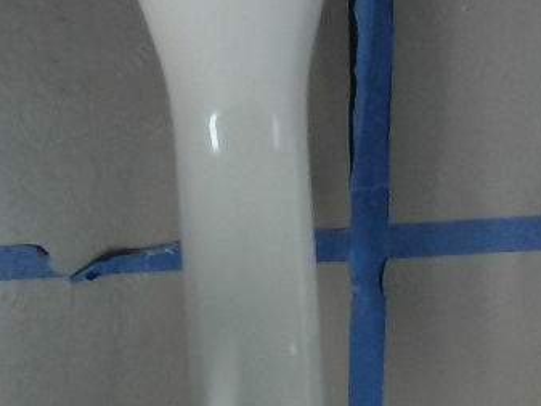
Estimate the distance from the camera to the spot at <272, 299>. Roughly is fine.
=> 12 cm
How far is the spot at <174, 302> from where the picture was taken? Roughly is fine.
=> 20 cm
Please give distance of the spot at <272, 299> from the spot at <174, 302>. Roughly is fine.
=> 8 cm
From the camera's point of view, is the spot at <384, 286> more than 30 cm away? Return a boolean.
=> false
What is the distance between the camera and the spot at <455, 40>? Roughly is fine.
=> 18 cm
